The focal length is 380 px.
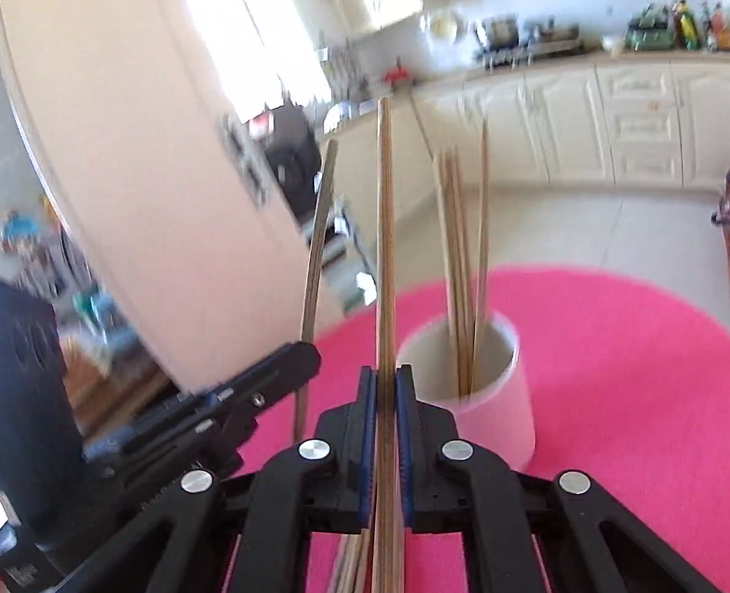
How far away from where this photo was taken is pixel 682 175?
1.33 metres

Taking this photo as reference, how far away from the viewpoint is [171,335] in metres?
0.46

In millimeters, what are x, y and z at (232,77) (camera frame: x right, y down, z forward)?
(-907, -1451, 2119)

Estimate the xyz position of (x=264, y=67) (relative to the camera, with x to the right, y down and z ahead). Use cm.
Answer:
(-72.6, -158.7, 222.5)

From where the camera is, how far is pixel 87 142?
13.55 inches

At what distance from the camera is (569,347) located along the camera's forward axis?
30.4 centimetres

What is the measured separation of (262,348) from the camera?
0.56 meters

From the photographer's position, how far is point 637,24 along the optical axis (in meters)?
1.12

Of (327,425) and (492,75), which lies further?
(492,75)

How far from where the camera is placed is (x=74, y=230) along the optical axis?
0.35 meters

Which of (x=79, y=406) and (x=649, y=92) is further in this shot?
(x=649, y=92)

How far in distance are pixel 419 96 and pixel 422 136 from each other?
0.902 feet

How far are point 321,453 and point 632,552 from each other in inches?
2.67

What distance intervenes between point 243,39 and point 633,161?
8.391ft

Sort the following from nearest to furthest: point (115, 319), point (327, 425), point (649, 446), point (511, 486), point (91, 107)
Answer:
point (511, 486), point (327, 425), point (649, 446), point (91, 107), point (115, 319)

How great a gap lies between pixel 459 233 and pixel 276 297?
0.39 m

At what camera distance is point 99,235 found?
378 millimetres

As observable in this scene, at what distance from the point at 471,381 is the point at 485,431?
4.2 centimetres

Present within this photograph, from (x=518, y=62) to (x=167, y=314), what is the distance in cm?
215.7

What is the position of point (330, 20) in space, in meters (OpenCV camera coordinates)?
(-0.287, -2.072, 2.294)

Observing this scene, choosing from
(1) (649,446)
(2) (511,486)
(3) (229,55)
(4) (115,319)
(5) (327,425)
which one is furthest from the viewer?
(3) (229,55)

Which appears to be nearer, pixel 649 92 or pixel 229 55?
pixel 649 92

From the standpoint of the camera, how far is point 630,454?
0.659 feet
